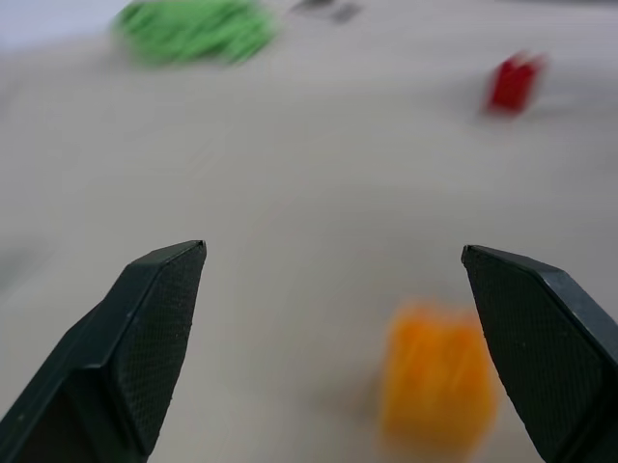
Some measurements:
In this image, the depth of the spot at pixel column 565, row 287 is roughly 7.0 centimetres.
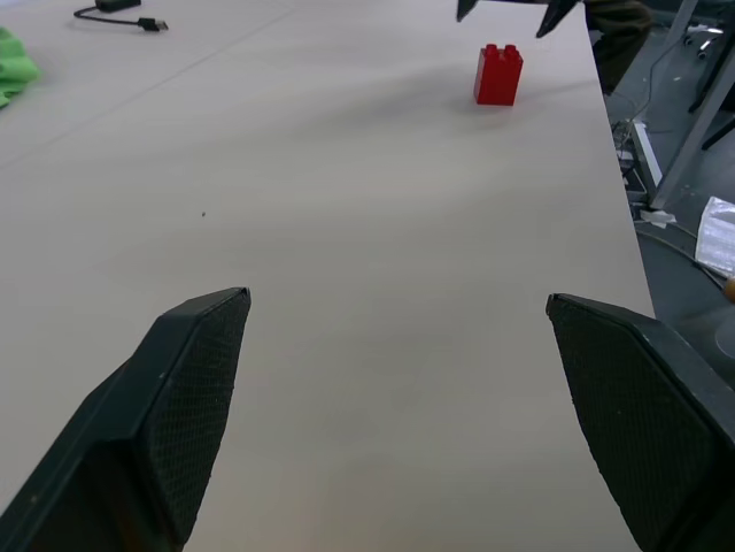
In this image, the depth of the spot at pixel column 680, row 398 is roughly 6.1 centimetres.
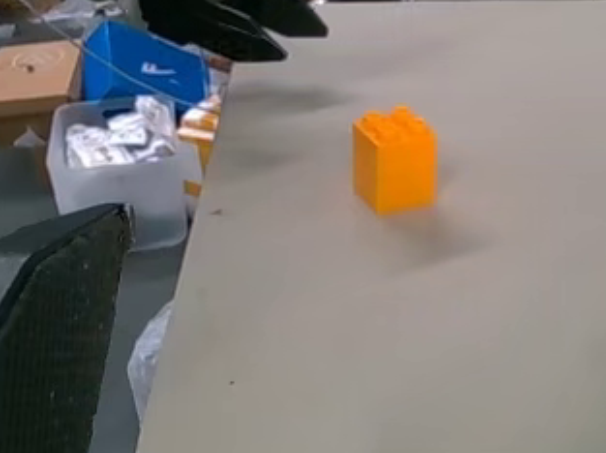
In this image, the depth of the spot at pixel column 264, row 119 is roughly 49.8 centimetres.
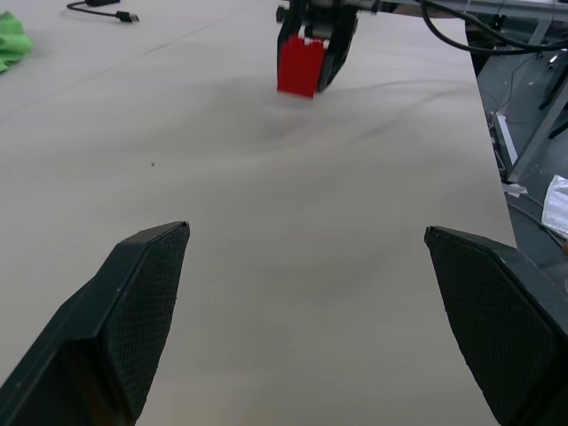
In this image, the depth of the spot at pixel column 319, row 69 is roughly 30.0 centimetres.
